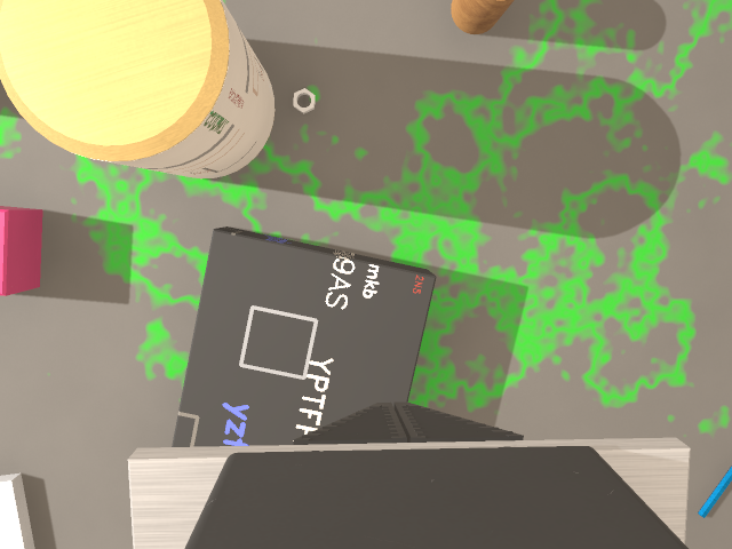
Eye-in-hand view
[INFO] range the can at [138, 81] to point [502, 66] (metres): 0.182
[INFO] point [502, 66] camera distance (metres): 0.297
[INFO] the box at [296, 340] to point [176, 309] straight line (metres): 0.069
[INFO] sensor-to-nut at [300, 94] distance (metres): 0.292
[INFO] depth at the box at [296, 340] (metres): 0.275
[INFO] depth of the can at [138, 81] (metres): 0.175
